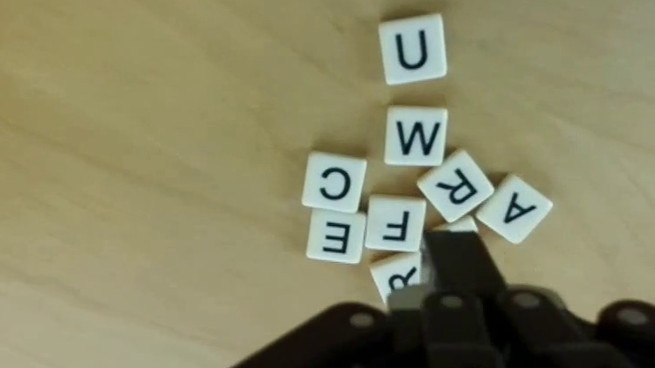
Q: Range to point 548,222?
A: 22 cm.
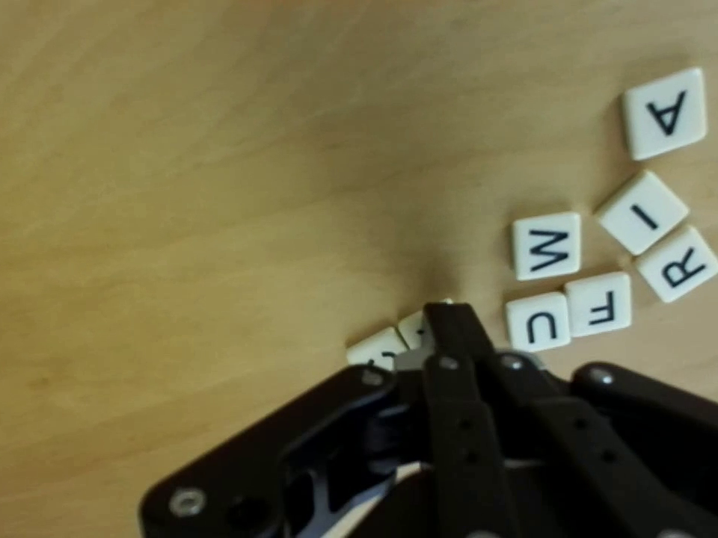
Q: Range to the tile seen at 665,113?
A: 14 cm.
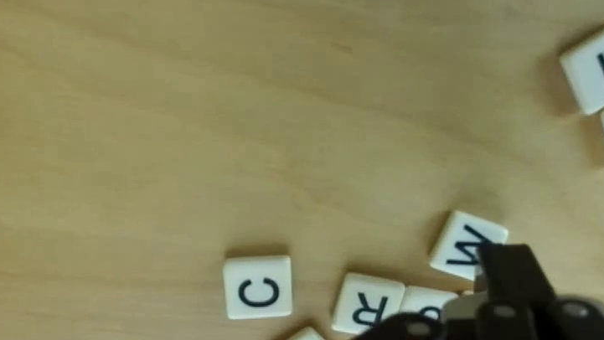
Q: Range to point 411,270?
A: 18 cm.
